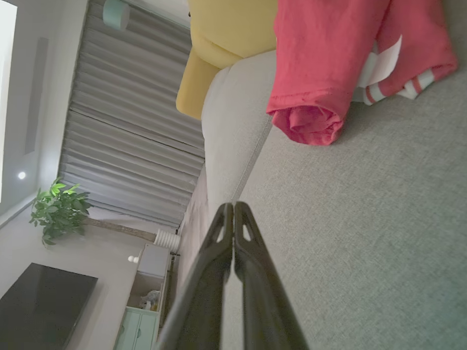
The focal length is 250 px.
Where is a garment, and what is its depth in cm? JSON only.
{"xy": [330, 56], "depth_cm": 17.4}
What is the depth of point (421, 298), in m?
0.12
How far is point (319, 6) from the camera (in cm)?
18.3
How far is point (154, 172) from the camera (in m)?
3.86
